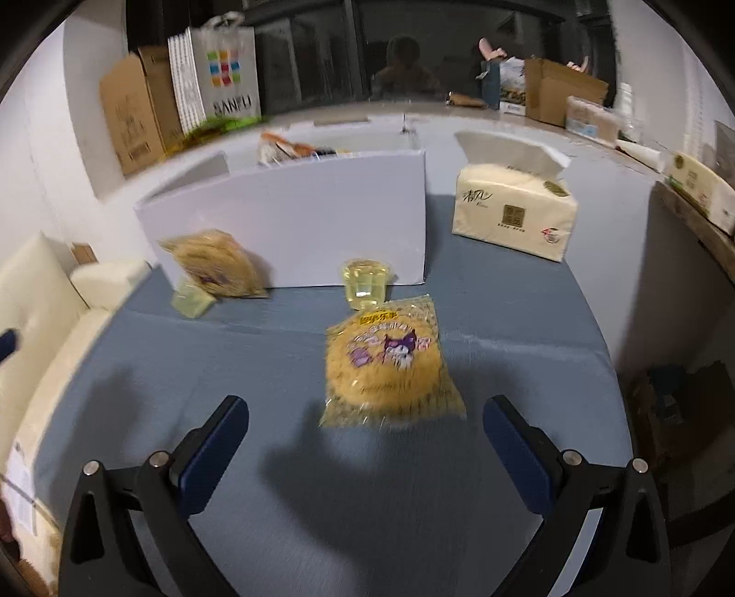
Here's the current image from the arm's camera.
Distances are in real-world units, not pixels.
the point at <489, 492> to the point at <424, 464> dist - 4.4 centimeters.
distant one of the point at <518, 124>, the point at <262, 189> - The point at <518, 124>.
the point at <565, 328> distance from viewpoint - 19.8 centimeters.
